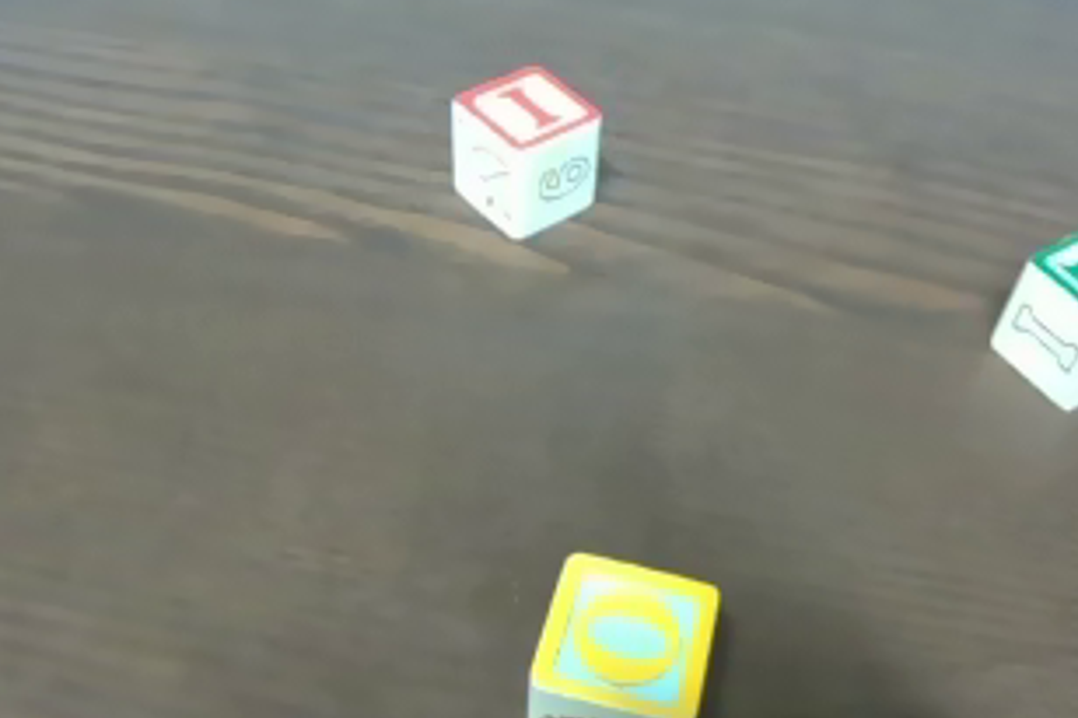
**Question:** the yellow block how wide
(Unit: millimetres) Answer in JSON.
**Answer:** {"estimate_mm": 29}

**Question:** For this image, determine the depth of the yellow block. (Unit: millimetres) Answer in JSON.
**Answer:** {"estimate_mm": 204}

